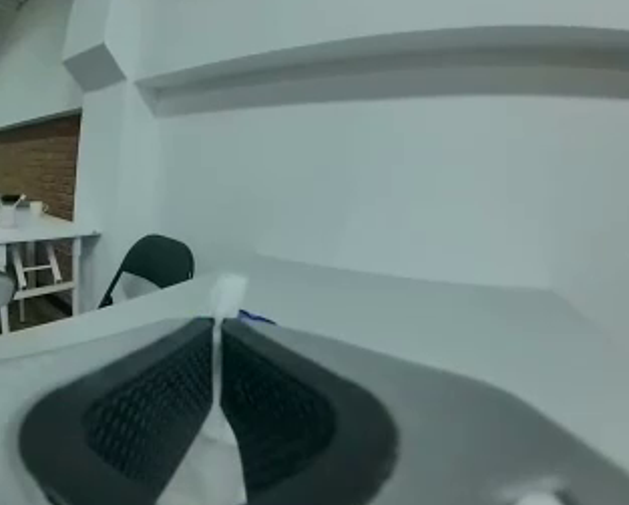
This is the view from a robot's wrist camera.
| depth reading for the surface at 23,332 | 0.357 m |
| dist the surface at 491,314 to the surface at 119,151 | 1.404 m |
| the surface at 260,125 ↔ the surface at 378,176 distance | 0.465 m |
| the surface at 491,314 distance from lens | 0.728 m |
| true distance the surface at 396,256 to the surface at 23,332 | 0.972 m |
| the surface at 378,176 distance from viewpoint | 0.971 m |
| lens-to-surface at 260,125 distance | 1.045 m |
| the surface at 396,256 depth estimate | 1.007 m |
